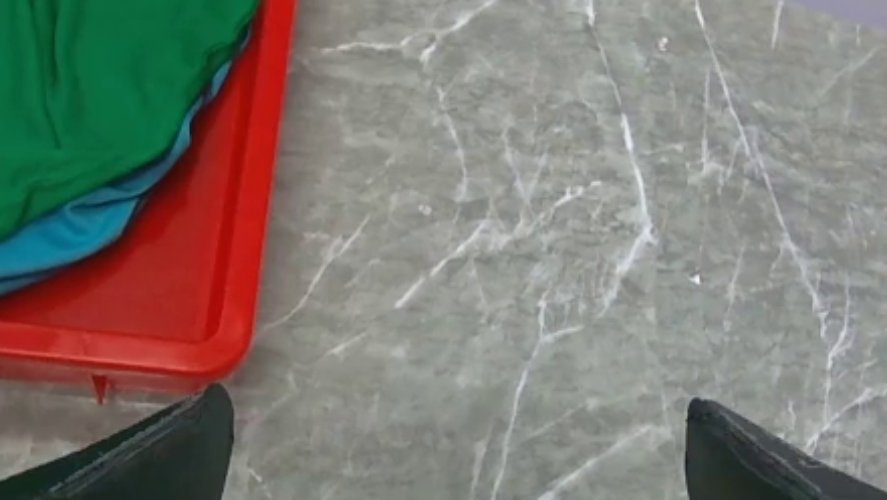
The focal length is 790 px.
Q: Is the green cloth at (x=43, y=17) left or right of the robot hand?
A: Should be left.
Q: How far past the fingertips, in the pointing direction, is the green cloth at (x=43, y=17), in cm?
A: 27.9 centimeters along the approach axis.
